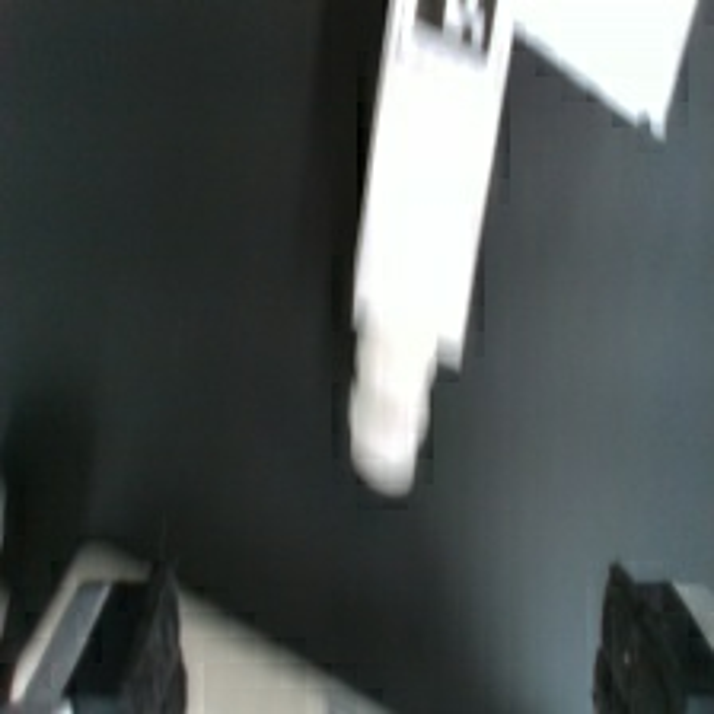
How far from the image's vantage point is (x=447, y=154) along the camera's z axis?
135 millimetres

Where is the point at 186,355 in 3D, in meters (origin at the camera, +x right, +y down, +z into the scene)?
(-0.060, 0.001, 0.171)

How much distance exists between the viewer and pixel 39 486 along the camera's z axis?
0.18 m

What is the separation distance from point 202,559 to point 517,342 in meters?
0.12

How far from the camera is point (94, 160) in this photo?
0.528ft

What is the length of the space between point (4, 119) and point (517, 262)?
166mm

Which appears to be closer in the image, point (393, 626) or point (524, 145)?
point (524, 145)

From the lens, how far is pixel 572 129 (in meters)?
0.16

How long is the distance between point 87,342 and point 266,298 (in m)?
0.06

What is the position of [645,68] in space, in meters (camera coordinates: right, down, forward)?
(0.086, -0.048, 0.153)

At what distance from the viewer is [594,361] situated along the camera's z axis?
0.17 metres

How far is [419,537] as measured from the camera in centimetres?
18.3

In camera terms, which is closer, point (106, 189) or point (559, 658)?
point (106, 189)

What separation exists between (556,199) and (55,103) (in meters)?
0.16

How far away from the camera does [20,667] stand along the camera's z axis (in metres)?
0.19

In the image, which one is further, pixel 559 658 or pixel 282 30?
pixel 559 658

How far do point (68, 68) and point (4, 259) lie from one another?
0.140ft

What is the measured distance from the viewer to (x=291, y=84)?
0.16 metres

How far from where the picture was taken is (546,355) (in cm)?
17.3

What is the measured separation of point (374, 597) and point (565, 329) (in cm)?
8.6

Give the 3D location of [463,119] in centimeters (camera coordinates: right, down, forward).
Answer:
(2.7, -3.4, 13.3)
